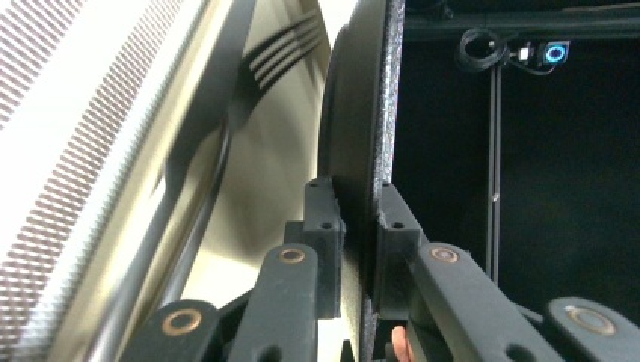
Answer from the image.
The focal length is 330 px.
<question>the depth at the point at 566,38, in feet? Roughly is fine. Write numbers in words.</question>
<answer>four feet</answer>
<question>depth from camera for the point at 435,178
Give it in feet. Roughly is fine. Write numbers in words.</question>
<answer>four feet</answer>
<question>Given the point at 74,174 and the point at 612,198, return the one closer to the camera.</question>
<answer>the point at 74,174</answer>
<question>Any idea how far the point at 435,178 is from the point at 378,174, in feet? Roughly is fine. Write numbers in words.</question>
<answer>four feet</answer>
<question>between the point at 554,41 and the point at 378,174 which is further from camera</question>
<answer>the point at 554,41</answer>
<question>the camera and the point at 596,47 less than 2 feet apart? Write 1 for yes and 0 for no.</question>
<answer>0</answer>
